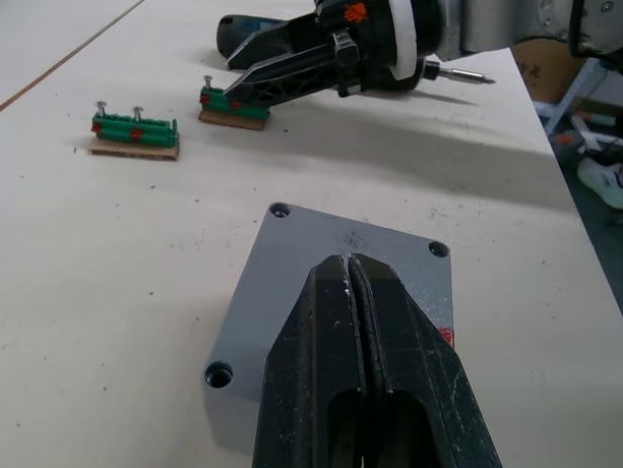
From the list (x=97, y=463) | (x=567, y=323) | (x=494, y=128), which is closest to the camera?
(x=97, y=463)

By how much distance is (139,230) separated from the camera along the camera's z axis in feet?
0.680

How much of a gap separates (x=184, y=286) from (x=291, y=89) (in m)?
0.142

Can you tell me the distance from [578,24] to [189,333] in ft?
0.885

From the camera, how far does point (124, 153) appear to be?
239 mm

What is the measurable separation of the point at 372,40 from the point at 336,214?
4.00 inches

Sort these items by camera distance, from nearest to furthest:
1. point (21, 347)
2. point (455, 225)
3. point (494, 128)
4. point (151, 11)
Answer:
point (21, 347) < point (455, 225) < point (494, 128) < point (151, 11)

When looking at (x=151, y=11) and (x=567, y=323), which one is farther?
(x=151, y=11)

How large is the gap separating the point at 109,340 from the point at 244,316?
0.270 feet

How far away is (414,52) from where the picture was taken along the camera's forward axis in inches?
9.18

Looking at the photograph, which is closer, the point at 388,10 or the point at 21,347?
the point at 21,347

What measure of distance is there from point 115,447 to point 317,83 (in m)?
0.214

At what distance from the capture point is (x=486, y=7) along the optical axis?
0.230m

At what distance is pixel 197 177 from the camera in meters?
0.240

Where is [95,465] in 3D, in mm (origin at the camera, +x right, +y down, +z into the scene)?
(-75, 80, 136)

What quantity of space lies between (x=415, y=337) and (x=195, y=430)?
117 millimetres

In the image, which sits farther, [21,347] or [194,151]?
[194,151]

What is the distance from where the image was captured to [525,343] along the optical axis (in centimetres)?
19.7

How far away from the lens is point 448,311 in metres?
0.130

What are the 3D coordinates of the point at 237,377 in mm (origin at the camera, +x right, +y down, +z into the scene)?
(-20, 38, 106)

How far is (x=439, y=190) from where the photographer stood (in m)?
0.266

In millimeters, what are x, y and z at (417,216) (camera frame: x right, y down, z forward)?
(65, -11, 246)

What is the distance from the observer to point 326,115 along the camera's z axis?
0.303m
